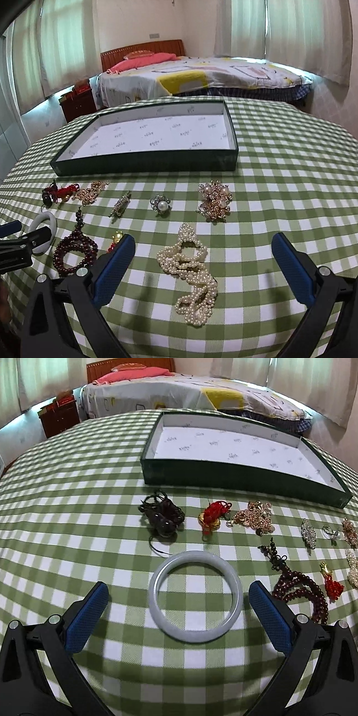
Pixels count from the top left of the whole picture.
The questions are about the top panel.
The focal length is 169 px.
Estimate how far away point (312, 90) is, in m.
1.142
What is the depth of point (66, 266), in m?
0.129
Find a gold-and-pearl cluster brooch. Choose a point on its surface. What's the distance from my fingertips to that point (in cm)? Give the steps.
Where the fingertips would meet: at (203, 235), depth ≈ 12.9 cm
Gold-and-pearl cluster brooch: at (215, 203), depth ≈ 17.4 cm
Ahead = object depth − fingertip depth = 17.4 − 12.9 = 4.5 cm
Right of the fingertips ≈ 1.3 cm
Down from the fingertips ≈ -2.2 cm
Straight-line distance = √(ahead² + right² + down²) = √(4.5² + 1.3² + (-2.2)²) = 5.2 cm
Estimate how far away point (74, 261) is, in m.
0.135
